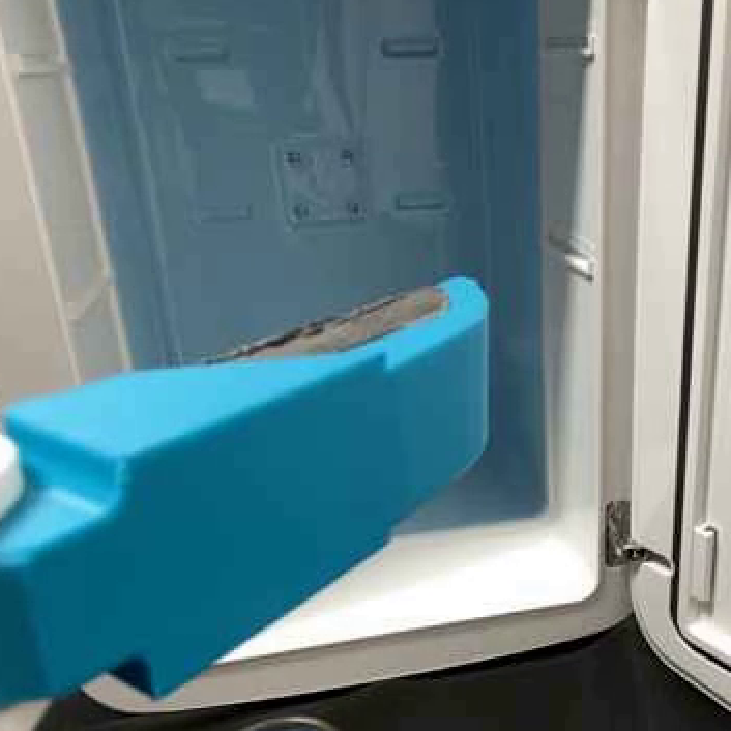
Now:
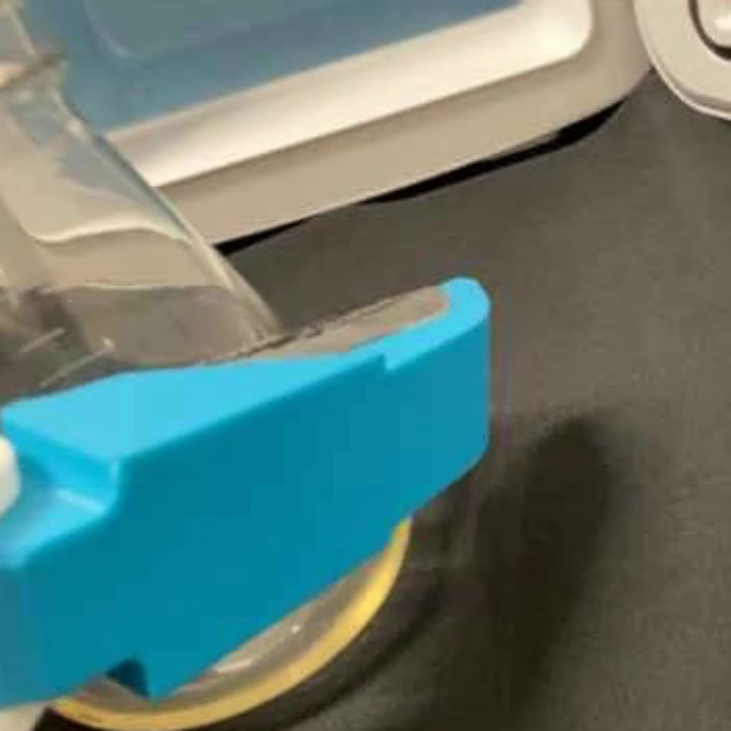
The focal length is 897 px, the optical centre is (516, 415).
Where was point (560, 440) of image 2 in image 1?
out of view
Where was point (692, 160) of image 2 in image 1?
[662, 719]
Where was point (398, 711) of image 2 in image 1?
out of view
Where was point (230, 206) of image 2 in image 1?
[298, 674]
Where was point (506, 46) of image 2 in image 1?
[528, 565]
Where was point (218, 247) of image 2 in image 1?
[278, 701]
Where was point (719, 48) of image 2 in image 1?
[689, 643]
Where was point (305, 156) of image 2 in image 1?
[366, 645]
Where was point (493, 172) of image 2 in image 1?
[506, 673]
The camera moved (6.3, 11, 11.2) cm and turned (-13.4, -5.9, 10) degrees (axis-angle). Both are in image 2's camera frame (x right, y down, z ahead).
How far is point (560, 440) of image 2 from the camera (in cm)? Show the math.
Match in image 1: out of view, so can't triangulate
Depth by eye ~ 20.4 cm
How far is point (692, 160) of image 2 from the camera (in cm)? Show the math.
Match in image 1: (662, 719)
Lens distortion: small
Without the rotation = (662, 719) rotated by (13.4, 5.9, -10) degrees = (782, 467)
Shift in y = 467 - 160 = 307 px
Pixels from centre = 467 - 415 = 52 px
Depth = (focal length * move down - pixels from centre * move ahead) / shift = (897 * 11 - 52 * 11.2) / 307 = (9867 - 582.4) / 307 = 9284.6 / 307 = 30.2 cm
